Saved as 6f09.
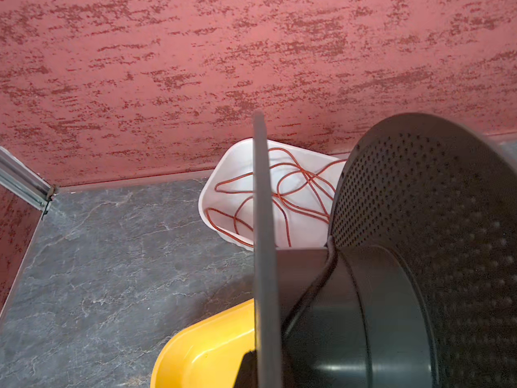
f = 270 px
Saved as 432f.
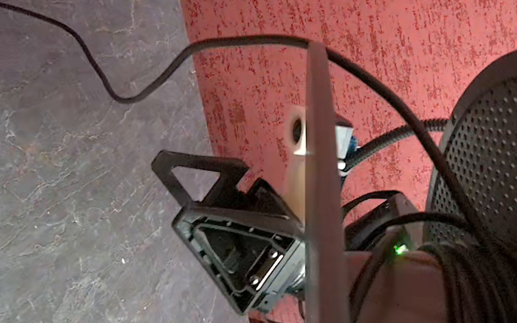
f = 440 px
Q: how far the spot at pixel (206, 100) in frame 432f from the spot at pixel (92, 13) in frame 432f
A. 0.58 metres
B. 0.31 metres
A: B
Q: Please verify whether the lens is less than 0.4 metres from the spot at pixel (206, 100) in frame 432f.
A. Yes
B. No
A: B
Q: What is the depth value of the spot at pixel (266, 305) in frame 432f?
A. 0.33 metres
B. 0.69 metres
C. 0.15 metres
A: A
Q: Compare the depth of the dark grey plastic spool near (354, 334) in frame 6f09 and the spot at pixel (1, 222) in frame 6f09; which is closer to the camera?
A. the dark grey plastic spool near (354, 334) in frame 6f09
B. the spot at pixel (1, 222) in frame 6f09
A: A
